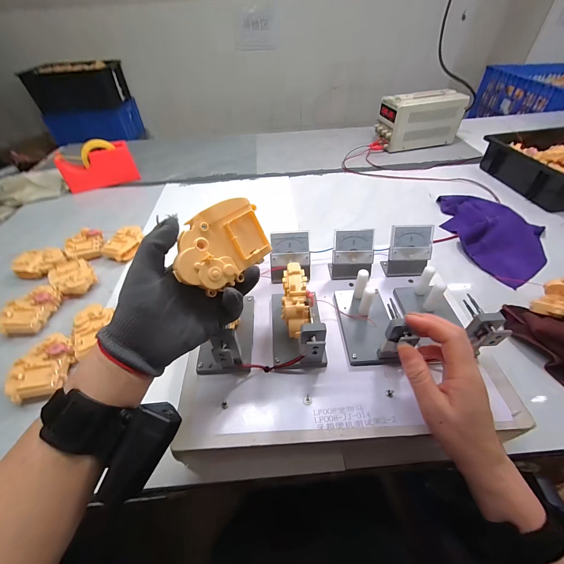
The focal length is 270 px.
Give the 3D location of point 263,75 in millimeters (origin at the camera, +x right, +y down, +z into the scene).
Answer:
(-143, -1586, 2046)

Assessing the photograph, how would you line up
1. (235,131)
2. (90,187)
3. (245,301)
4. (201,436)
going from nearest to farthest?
1. (201,436)
2. (245,301)
3. (90,187)
4. (235,131)

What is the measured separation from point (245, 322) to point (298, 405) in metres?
0.133

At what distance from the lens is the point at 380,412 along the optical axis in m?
0.304

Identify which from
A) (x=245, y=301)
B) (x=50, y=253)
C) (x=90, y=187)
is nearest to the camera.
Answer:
(x=245, y=301)

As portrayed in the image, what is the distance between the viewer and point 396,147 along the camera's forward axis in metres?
0.965

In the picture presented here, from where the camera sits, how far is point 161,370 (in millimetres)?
244

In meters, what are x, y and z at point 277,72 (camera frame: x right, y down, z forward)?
(-0.037, -1.590, 2.014)

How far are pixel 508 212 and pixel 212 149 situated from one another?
0.984 meters

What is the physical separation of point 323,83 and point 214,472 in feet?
8.083

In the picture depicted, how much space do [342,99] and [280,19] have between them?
0.661 metres

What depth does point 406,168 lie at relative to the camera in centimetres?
88.9

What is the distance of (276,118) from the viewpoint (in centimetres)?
221.0

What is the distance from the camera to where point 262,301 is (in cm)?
41.9

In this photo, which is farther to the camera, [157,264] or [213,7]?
[213,7]

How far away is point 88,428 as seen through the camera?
198 millimetres

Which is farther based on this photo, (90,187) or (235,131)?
(235,131)

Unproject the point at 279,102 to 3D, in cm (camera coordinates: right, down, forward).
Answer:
(-1.9, -144.3, 214.1)

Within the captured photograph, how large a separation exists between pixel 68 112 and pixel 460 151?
2176 mm

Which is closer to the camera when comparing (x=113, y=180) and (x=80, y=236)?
(x=80, y=236)

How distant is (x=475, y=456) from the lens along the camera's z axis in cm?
23.1

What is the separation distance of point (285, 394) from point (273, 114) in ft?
7.933

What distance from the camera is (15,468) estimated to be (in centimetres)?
18.1
